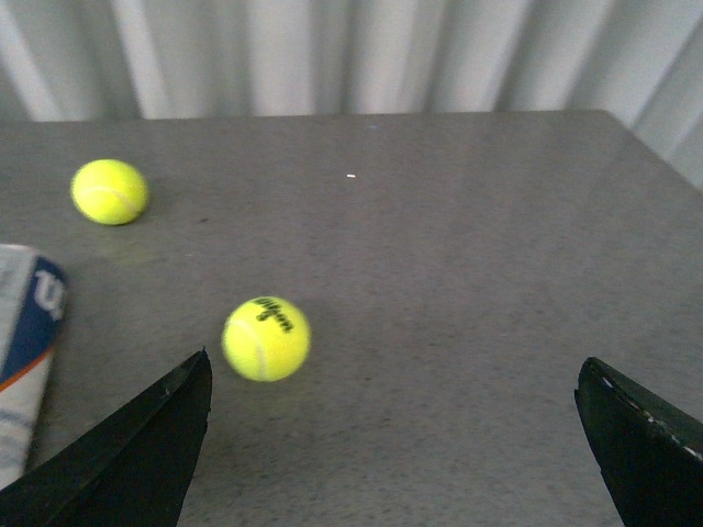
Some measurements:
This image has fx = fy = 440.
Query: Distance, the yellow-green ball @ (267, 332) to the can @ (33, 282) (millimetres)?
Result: 193 millimetres
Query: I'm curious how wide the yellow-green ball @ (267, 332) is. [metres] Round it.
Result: 0.07 metres
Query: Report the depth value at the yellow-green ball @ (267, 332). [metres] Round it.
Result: 0.31 metres
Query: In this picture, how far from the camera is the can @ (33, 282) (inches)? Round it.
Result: 13 inches
